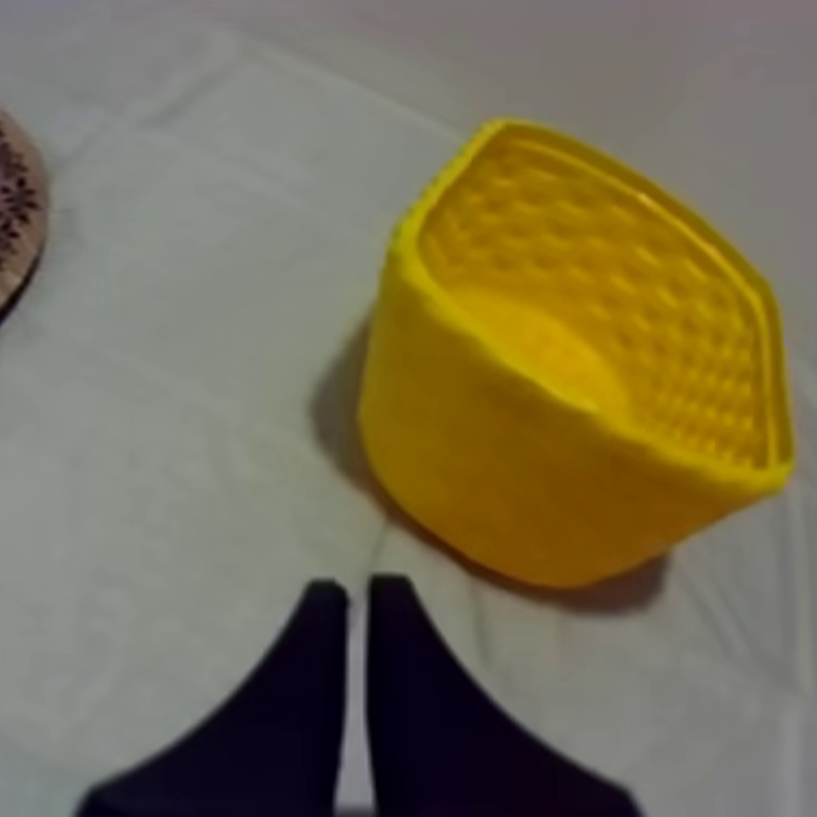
### Do you know how wide the yellow basket at (576,429) is? Use a full sentence.
The span of the yellow basket at (576,429) from edge to edge is 0.156m.

### Camera distance of the yellow basket at (576,429)? Use a full sentence.
The distance from the camera to the yellow basket at (576,429) comes out to 0.270m.

